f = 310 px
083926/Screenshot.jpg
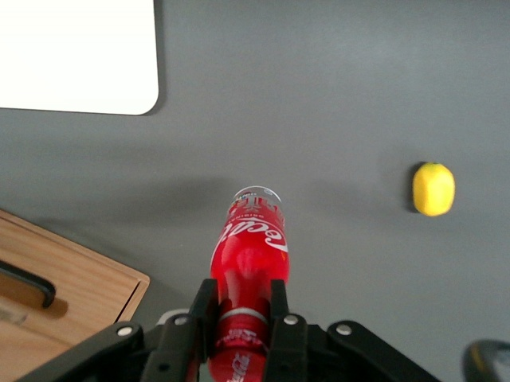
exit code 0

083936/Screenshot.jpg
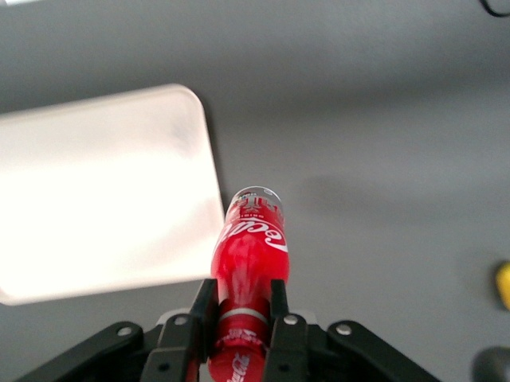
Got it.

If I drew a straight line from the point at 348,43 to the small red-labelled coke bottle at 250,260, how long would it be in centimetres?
Approximately 33.1 cm

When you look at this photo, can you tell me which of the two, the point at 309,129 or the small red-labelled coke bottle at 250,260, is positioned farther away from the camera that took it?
The point at 309,129

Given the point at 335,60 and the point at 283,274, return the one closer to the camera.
The point at 283,274

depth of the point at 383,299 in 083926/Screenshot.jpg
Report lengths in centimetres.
Approximately 54.7 cm

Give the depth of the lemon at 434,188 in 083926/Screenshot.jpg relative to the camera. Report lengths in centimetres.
Approximately 42.4 cm

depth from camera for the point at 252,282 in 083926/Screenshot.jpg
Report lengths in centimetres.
Approximately 15.6 cm

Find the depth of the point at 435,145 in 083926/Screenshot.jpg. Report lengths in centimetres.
Approximately 44.7 cm

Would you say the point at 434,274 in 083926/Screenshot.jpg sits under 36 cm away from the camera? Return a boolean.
False

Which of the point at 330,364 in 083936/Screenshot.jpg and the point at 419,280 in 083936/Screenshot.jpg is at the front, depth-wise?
The point at 330,364 in 083936/Screenshot.jpg

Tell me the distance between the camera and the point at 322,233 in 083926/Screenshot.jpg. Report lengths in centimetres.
Approximately 49.7 cm

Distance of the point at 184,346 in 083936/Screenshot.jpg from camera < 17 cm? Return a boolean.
True

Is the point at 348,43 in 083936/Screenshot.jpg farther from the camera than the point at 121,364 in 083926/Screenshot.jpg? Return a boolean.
True

